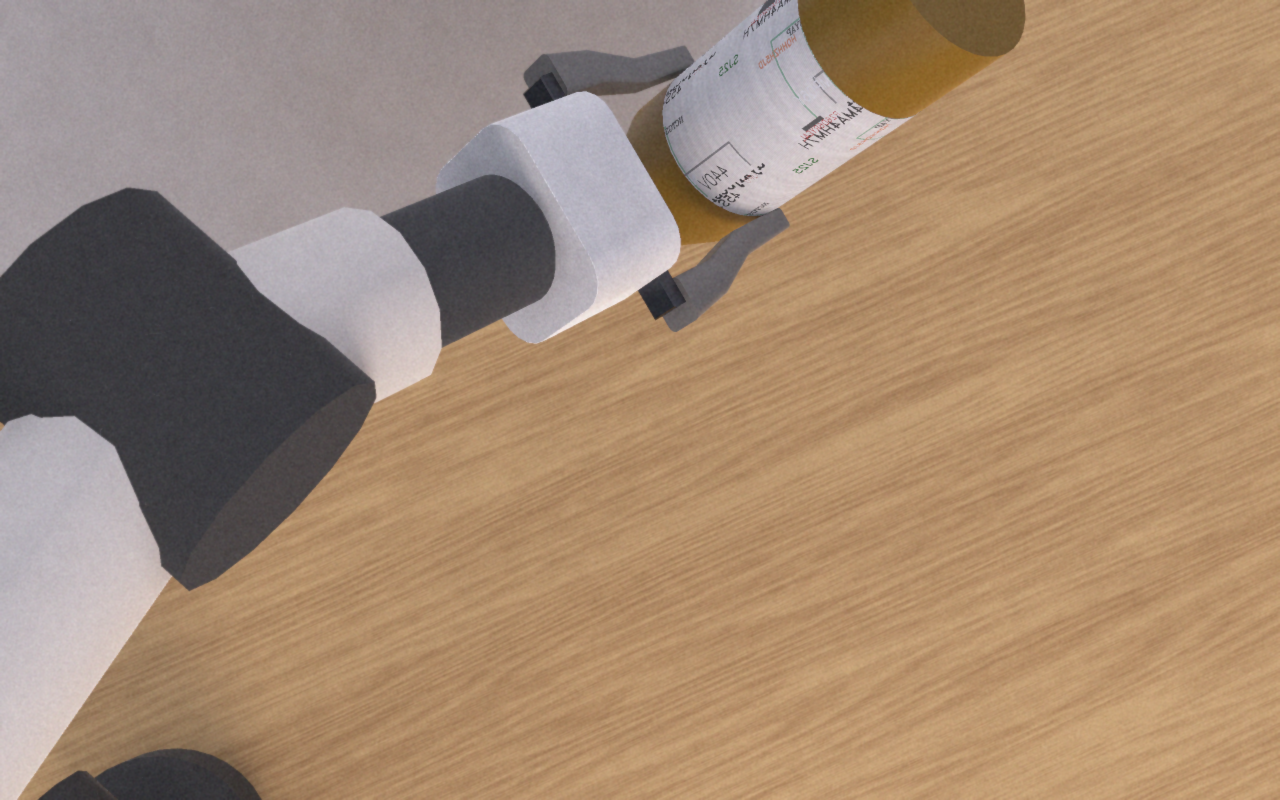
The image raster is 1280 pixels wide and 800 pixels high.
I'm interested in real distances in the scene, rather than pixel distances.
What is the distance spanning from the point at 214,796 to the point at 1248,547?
49.7 centimetres

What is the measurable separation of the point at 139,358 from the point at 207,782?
36.9 centimetres

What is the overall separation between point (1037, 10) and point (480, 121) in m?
0.740

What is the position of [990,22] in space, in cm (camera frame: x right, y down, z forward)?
(10.8, -11.6, 45.9)

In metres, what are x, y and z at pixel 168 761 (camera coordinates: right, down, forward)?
(-0.213, 0.163, 0.674)

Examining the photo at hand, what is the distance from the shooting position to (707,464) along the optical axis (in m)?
0.720

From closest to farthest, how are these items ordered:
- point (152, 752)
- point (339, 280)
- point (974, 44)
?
point (339, 280) < point (974, 44) < point (152, 752)

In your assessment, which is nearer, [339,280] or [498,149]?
[339,280]

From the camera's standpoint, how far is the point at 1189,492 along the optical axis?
0.719m

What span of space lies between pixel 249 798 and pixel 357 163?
0.814 m

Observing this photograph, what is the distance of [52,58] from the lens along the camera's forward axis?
1398 mm

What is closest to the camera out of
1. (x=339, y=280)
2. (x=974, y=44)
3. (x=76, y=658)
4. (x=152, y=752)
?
(x=76, y=658)

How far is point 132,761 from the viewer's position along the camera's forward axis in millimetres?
675

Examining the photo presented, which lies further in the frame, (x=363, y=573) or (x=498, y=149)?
(x=363, y=573)

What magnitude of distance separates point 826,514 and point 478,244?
1.071 feet

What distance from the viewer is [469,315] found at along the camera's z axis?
17.35 inches

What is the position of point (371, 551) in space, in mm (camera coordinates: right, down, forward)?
(-129, 73, 716)

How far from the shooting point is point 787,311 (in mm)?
727

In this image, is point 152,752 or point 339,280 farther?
point 152,752

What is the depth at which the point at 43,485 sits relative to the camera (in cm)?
35.6

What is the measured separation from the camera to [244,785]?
27.24 inches

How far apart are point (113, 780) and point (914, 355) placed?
1.379 ft

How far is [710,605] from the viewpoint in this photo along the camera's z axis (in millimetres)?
713
